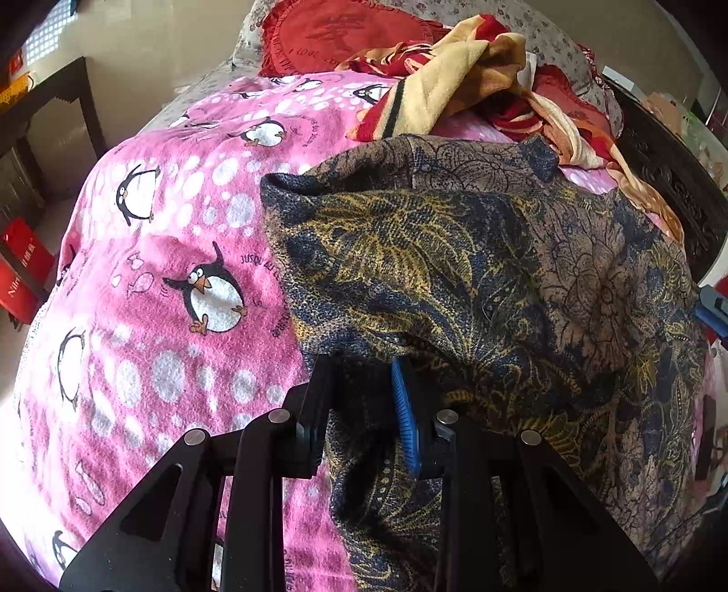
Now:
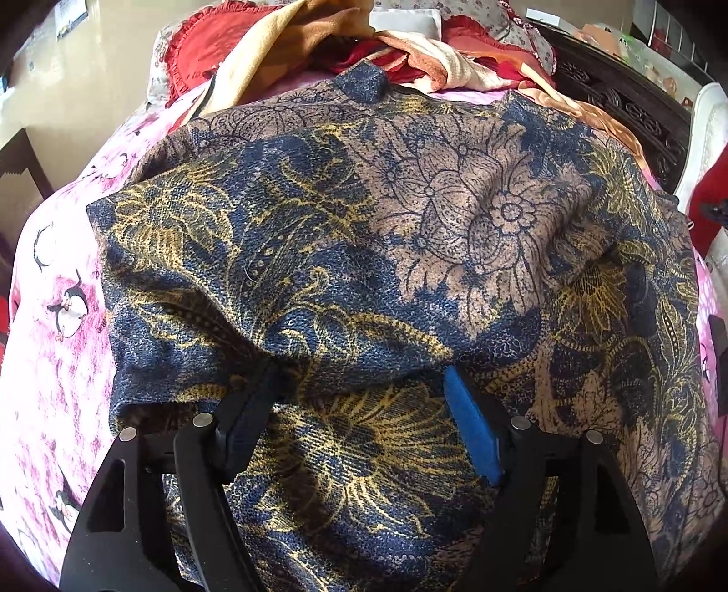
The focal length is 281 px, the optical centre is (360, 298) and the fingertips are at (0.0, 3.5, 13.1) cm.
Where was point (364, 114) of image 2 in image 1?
[543, 193]
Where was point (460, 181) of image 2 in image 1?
[593, 266]
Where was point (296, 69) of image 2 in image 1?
[467, 108]
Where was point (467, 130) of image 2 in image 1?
[594, 224]
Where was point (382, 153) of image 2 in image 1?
[549, 234]
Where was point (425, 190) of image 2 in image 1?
[574, 269]
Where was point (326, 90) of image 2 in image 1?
[518, 157]
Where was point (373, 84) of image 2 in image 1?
[549, 166]
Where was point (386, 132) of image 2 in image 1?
[551, 217]
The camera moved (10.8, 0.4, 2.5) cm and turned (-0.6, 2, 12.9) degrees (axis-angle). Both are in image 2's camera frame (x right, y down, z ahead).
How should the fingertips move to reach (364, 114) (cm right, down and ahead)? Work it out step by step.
In image 1: (543, 193)
Lens distortion: too large to triangulate
Depth ≈ 14.4 cm
Right of the camera ≈ 0.3 cm
Down from the camera ≈ -11.2 cm
From the fingertips = (right, down, depth) - fingertips = (0.3, -11.2, 14.4) - (0.0, 3.5, 13.1) = (0.3, -14.7, 1.3) cm
Between the fingers? no
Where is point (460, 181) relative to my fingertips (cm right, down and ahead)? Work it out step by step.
In image 1: (593, 266)
Lens distortion: too large to triangulate
Depth ≈ 13.7 cm
Right of the camera ≈ 5.5 cm
Down from the camera ≈ -6.4 cm
From the fingertips = (right, down, depth) - fingertips = (5.5, -6.4, 13.7) - (0.0, 3.5, 13.1) = (5.5, -9.9, 0.6) cm
Between the fingers? no
